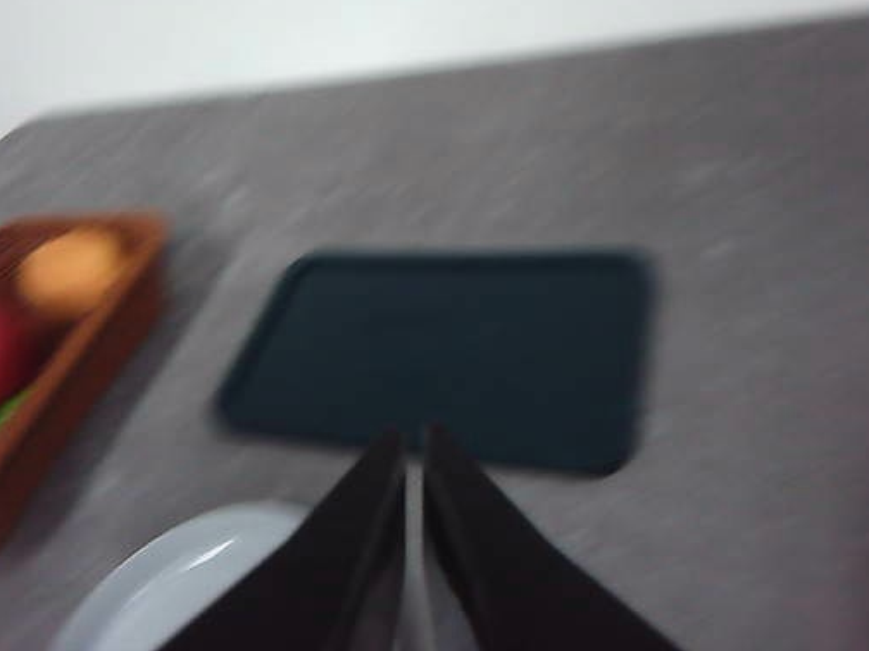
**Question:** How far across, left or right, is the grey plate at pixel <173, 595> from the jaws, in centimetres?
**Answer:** 12.5 centimetres to the left

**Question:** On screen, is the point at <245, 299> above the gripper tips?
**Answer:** yes

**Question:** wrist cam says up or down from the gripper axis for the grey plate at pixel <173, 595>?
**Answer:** down

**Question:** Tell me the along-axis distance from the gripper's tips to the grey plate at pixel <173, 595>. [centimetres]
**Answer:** ~21.6 centimetres

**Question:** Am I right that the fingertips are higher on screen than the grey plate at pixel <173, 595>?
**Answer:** yes

